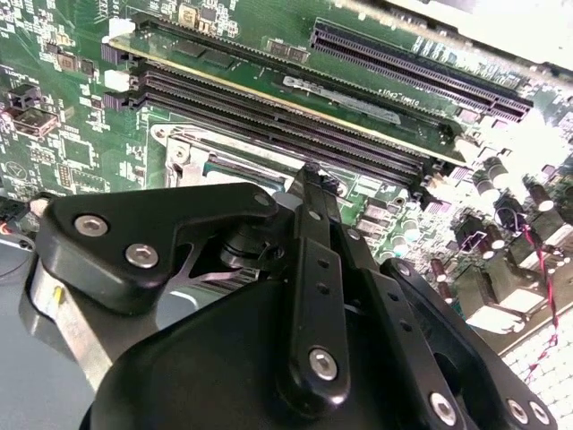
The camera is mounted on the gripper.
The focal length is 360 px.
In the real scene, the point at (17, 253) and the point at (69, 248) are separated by 22.3 cm, point to point.
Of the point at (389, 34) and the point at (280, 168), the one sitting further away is the point at (280, 168).
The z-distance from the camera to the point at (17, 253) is 23.8 cm.
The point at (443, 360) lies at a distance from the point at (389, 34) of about 11.5 cm.
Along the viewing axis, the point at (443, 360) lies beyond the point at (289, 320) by 2.5 cm.
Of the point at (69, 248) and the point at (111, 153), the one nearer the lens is the point at (69, 248).
